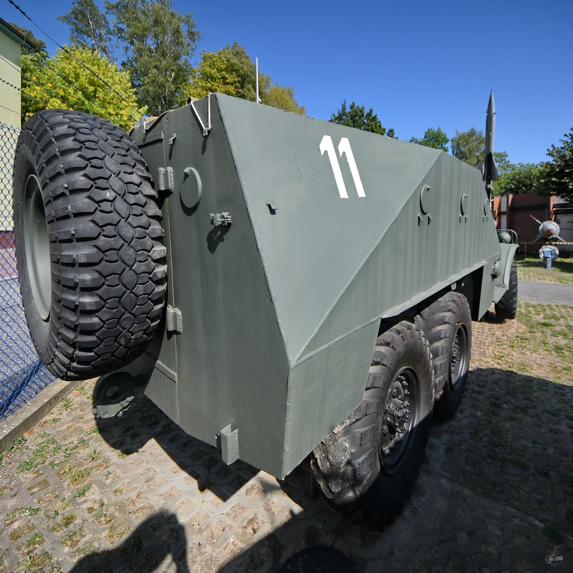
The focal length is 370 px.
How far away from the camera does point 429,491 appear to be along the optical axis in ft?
8.63

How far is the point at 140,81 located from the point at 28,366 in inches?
1088

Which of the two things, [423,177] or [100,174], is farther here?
[423,177]

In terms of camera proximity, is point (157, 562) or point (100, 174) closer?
point (100, 174)

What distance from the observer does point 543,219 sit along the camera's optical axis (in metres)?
21.6

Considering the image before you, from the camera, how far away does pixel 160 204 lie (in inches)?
75.7

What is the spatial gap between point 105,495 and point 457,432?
2.89 m

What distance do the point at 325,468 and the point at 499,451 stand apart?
1.97 metres

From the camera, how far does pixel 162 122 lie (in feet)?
6.13

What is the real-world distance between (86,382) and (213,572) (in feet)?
10.2

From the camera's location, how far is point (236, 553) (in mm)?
2115

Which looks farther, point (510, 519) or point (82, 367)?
point (510, 519)

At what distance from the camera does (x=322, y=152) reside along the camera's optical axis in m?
1.84

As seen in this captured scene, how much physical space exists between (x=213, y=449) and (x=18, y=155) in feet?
8.03

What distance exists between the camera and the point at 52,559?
6.84 ft

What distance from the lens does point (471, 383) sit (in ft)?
14.3

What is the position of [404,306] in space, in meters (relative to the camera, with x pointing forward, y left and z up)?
(2.31, -0.73, -0.13)

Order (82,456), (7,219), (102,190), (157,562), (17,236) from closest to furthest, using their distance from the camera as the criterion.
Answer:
(102,190), (157,562), (17,236), (82,456), (7,219)

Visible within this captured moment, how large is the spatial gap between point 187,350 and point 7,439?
241 centimetres

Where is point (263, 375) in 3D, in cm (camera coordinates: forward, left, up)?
(150, 9, -36)

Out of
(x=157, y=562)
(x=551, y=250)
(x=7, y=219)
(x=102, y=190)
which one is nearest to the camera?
(x=102, y=190)

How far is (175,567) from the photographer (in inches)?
79.9

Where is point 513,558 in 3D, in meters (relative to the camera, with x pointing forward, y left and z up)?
(2.13, -1.30, -1.56)
